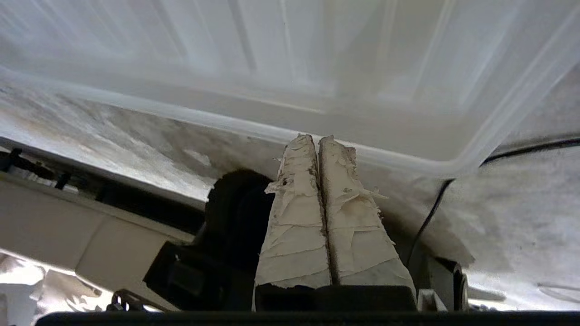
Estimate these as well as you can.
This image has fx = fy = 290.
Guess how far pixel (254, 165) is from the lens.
45.8cm

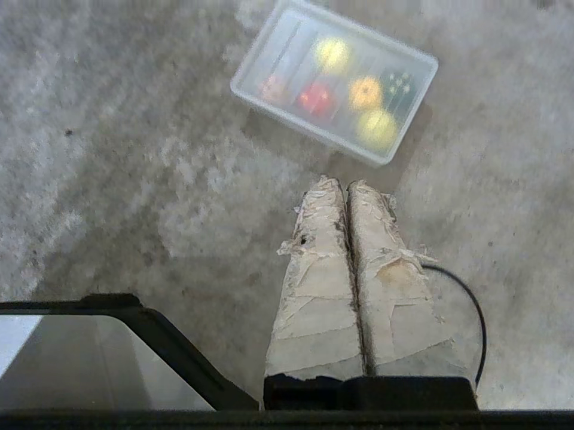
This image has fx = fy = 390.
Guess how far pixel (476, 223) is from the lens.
57.9cm

